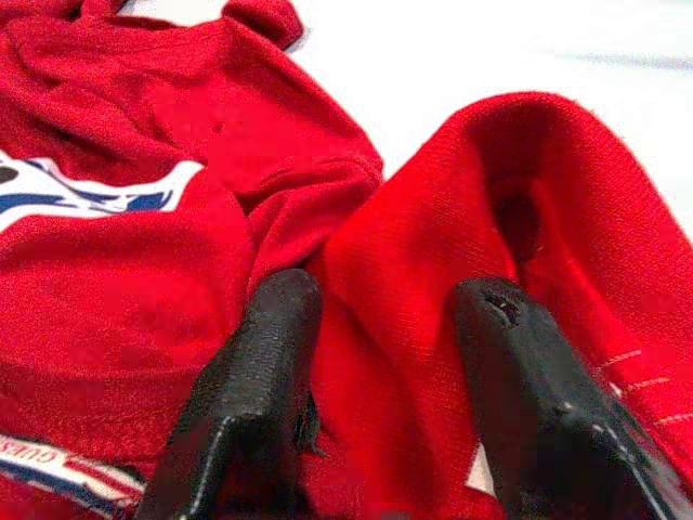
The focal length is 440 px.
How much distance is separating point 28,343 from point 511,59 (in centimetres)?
20.1

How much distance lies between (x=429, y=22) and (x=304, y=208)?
6.05 inches

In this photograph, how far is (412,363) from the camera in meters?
0.10

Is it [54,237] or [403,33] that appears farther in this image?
[403,33]

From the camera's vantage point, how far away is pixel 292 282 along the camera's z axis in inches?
3.69

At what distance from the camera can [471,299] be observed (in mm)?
88

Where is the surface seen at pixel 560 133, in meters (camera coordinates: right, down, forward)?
(0.045, -0.028, 0.093)

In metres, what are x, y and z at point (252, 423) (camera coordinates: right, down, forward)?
(-0.012, 0.021, 0.057)

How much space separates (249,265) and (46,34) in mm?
169

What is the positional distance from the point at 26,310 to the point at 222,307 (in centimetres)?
3.8

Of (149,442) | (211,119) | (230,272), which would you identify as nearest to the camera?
(149,442)

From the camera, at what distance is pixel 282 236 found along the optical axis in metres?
0.12

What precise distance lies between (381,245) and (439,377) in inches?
1.25

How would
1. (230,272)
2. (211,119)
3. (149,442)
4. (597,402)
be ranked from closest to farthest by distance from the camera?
1. (597,402)
2. (149,442)
3. (230,272)
4. (211,119)

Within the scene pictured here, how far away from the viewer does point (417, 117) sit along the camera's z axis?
179mm

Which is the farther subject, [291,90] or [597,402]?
[291,90]

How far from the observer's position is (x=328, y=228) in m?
0.13

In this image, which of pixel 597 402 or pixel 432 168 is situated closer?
pixel 597 402

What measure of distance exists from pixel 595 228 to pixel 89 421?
0.11 meters

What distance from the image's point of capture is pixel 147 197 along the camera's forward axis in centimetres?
13.5

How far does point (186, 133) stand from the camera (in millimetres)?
173

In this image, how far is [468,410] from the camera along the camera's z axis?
9.2cm

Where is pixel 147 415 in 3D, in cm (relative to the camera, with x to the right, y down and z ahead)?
(-3.9, 3.0, 8.4)
